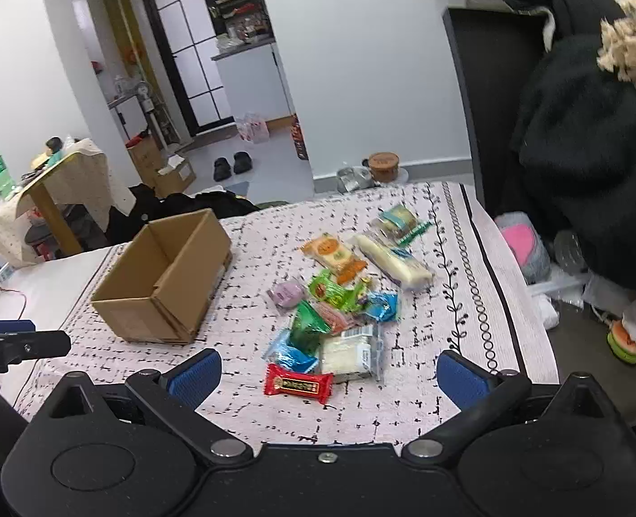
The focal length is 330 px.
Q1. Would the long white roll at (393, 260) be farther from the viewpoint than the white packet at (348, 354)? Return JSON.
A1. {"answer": true}

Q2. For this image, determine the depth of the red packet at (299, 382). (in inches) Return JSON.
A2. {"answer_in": 13.0}

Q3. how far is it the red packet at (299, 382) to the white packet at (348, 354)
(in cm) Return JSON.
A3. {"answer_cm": 6.0}

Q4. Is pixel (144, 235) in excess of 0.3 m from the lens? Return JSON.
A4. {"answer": true}

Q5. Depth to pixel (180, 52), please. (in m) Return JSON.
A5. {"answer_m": 2.650}

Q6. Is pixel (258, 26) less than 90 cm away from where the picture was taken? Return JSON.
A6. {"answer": false}

